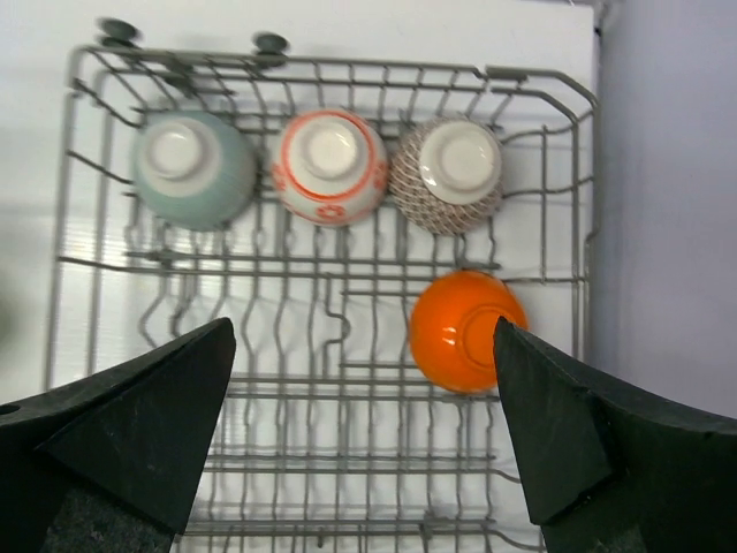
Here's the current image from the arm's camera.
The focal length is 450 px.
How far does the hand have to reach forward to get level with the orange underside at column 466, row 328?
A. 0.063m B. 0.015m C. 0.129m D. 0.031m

C

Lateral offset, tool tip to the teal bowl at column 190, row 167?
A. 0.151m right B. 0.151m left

B

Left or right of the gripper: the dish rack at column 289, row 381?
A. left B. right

A

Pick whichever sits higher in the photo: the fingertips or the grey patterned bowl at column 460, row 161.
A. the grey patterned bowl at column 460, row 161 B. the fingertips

A

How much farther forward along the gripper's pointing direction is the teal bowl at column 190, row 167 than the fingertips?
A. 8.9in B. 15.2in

A

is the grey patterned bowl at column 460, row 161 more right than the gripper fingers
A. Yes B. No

A

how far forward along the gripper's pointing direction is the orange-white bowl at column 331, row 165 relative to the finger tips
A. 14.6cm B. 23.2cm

B

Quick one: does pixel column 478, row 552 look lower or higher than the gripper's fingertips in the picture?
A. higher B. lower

B

